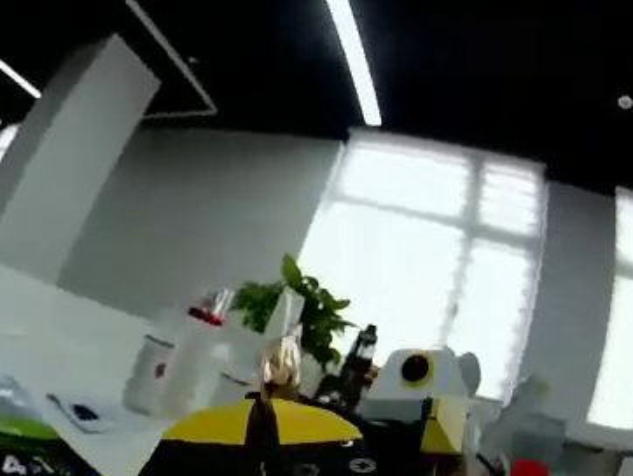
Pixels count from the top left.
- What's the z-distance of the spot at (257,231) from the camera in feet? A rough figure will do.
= 9
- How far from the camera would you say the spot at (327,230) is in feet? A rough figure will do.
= 9
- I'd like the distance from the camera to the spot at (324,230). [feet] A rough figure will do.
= 9
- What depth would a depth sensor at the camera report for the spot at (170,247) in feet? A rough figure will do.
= 9
